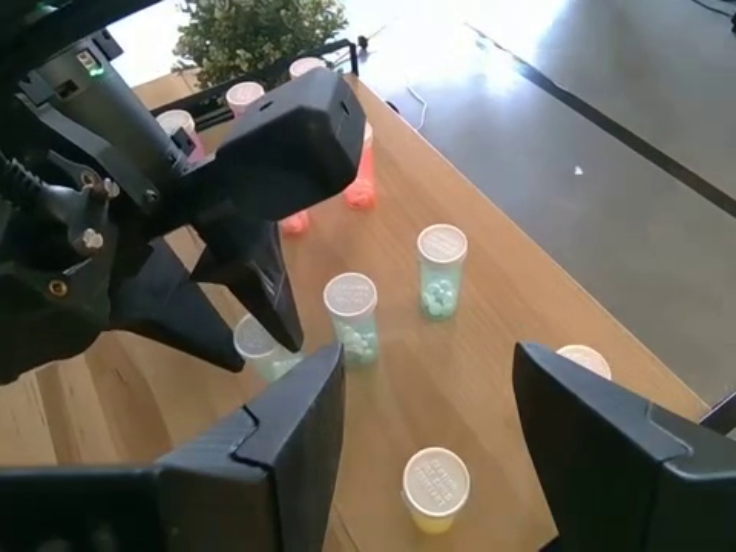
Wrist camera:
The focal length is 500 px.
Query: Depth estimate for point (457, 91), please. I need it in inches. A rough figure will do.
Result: Approximately 81 in.
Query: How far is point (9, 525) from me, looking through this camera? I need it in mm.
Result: Roughly 36 mm from the viewpoint.
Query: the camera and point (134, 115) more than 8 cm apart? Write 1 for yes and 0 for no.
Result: 1
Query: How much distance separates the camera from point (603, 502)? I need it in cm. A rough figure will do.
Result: That's 7 cm.
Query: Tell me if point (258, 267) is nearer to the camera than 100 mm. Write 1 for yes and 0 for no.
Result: 0
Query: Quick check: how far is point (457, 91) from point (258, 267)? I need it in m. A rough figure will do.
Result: Somewhere around 2.03 m.
